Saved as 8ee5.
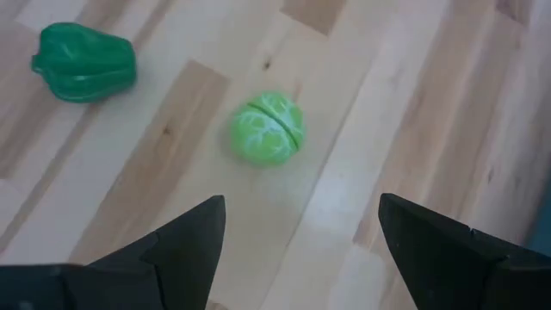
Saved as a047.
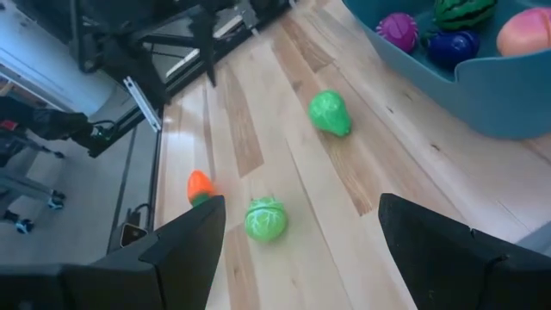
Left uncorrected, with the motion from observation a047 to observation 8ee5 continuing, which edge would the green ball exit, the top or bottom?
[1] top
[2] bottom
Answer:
1
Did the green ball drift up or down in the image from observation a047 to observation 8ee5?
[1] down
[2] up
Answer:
2
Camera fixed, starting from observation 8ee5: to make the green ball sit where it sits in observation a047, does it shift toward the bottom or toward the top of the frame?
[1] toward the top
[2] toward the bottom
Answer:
2
